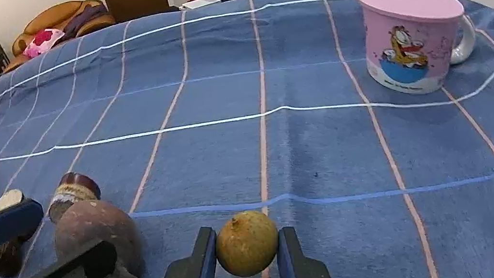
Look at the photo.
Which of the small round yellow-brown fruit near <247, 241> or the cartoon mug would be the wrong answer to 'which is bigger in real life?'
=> the small round yellow-brown fruit
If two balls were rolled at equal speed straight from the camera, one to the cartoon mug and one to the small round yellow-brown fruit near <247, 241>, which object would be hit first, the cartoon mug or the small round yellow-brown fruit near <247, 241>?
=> the small round yellow-brown fruit
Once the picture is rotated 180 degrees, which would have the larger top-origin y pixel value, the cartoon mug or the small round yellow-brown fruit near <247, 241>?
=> the cartoon mug
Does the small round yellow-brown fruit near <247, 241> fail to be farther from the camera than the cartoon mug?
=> yes
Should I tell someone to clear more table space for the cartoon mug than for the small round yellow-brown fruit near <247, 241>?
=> yes
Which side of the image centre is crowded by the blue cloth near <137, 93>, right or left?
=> left
